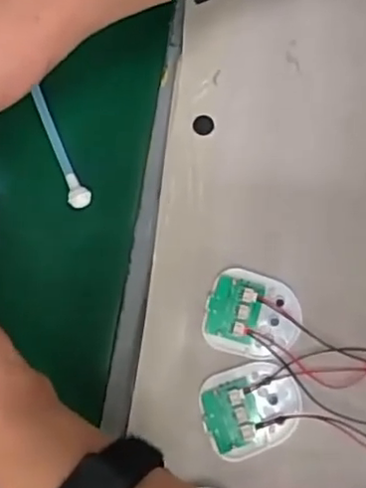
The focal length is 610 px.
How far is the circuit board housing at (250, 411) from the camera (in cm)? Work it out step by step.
Endpoints: (200, 411), (302, 411)
True span ≈ 6.0 cm
Span in the image = 302 − 200 = 102 px
Depth = focal length × true span / span in the image = 610 × 6.0 / 102 = 35.9 cm
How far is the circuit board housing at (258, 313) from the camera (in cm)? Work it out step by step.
Endpoints: (203, 315), (302, 315)
True span ≈ 5.9 cm
Span in the image = 302 − 203 = 99 px
Depth = focal length × true span / span in the image = 610 × 5.9 / 99 = 36.4 cm
